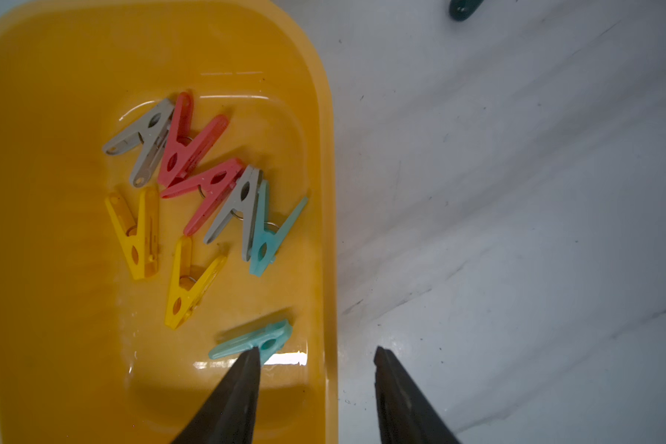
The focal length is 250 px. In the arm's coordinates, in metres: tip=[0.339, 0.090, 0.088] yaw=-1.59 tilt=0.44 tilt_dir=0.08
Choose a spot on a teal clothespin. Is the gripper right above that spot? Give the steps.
Teal clothespin: pixel (271, 338)
Spot straight below the gripper: (320, 364)
Gap right in the image ≈ -0.035 m
Gap up in the image ≈ -0.022 m (as if seen from straight overhead; perspective puts the point's pixel above the landing spot)
Image right, in the arm's axes = (cos(yaw), sin(yaw)) = (cos(-1.59), sin(-1.59)) = (-0.019, -1.000)
Image up, in the arm's axes = (-sin(yaw), cos(yaw)) = (1.000, -0.019)
Move = gap right * image right + gap up * image up = -0.035 * (-0.019, -1.000) + (-0.022) * (1.000, -0.019) = (-0.021, 0.035) m
Goal = tip + move = (0.339, 0.090) + (-0.021, 0.035) = (0.318, 0.125) m
Distance to move = sqrt((-0.021)^2 + 0.035^2) = 0.041 m
Lined up (within 0.02 m)? 0.041 >= 0.02, so no
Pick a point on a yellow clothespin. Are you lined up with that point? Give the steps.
Yellow clothespin: pixel (137, 233)
Spot straight below the gripper: (320, 364)
Gap right in the image ≈ -0.120 m
Gap up in the image ≈ 0.041 m
Image right, in the arm's axes = (cos(yaw), sin(yaw)) = (cos(-1.59), sin(-1.59)) = (-0.019, -1.000)
Image up, in the arm's axes = (-sin(yaw), cos(yaw)) = (1.000, -0.019)
Move = gap right * image right + gap up * image up = -0.120 * (-0.019, -1.000) + 0.041 * (1.000, -0.019) = (0.043, 0.119) m
Goal = tip + move = (0.339, 0.090) + (0.043, 0.119) = (0.382, 0.209) m
Distance to move = sqrt(0.043^2 + 0.119^2) = 0.127 m
Lined up (within 0.02 m)? 0.127 >= 0.02, so no
